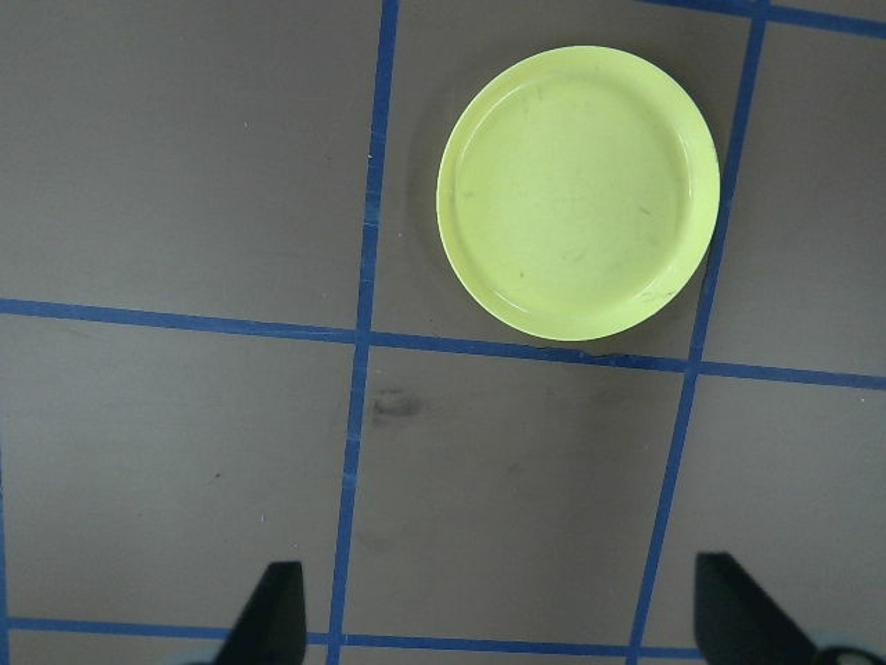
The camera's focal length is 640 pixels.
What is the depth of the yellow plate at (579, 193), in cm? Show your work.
Physical size ≈ 18.7 cm
Edge pixels: (577, 46), (577, 341)
Size in pixels = 341 − 46 = 295 px
Depth = focal length × physical size / size in pixels = 640 × 18.7 / 295 = 40.6 cm
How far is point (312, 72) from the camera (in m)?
0.398
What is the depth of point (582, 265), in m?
0.434
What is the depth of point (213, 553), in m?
0.466
